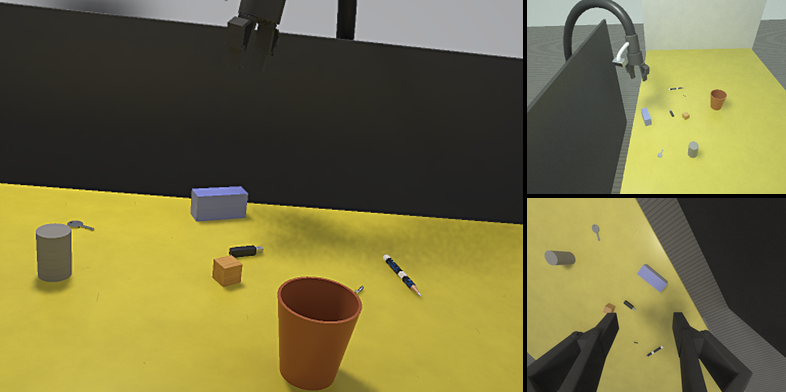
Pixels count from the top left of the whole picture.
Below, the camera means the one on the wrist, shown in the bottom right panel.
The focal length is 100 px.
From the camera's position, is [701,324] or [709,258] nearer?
[701,324]

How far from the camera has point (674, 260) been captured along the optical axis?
1191 millimetres

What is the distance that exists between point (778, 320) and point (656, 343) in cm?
62.1

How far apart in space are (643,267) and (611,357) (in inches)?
17.56

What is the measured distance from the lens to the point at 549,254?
297mm

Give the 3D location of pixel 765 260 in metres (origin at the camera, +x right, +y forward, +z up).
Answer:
(0.428, 0.414, 0.135)

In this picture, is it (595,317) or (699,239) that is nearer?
(595,317)

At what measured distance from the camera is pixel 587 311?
1.375 ft

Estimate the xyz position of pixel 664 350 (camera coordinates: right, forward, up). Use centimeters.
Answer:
(3.1, 43.0, -22.7)

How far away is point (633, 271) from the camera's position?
1.118ft

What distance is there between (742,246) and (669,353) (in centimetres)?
58.9

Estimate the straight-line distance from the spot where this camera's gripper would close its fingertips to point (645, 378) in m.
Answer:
0.538

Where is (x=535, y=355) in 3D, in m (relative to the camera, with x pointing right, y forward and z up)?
(-0.647, 0.564, -0.327)

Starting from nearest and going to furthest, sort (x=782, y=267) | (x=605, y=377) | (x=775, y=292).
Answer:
(x=782, y=267)
(x=775, y=292)
(x=605, y=377)

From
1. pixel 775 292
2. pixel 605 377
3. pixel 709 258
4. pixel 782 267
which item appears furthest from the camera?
pixel 709 258

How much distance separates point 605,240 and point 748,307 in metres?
0.978

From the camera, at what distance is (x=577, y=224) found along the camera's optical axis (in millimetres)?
317

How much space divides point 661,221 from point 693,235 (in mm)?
364

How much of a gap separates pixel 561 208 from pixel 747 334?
6.413ft

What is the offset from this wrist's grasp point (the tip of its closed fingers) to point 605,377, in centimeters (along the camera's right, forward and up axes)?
(-25.5, 42.7, -39.7)

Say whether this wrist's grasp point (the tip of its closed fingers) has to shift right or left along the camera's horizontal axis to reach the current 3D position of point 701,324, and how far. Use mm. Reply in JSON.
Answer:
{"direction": "right", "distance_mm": 171}

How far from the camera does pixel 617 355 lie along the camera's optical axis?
0.479 meters

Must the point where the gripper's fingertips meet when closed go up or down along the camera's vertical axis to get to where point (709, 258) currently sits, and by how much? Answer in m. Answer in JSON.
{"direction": "up", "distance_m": 0.380}

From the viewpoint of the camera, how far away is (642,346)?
44.1 cm

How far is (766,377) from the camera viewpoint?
1537mm

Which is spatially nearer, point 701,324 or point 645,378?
point 701,324

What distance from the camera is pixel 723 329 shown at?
1383 millimetres
